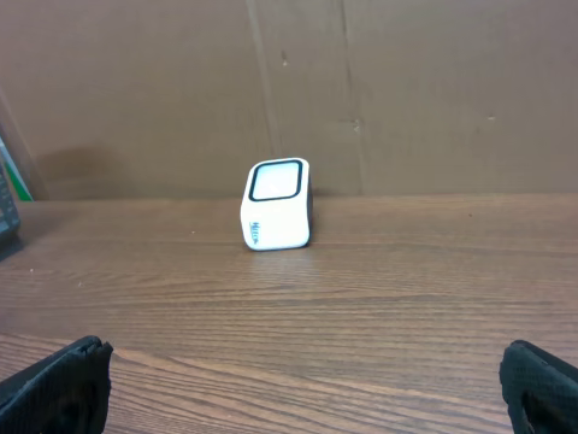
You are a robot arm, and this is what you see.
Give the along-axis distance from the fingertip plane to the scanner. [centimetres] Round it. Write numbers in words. Thirty-nine centimetres
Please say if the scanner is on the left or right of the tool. Left
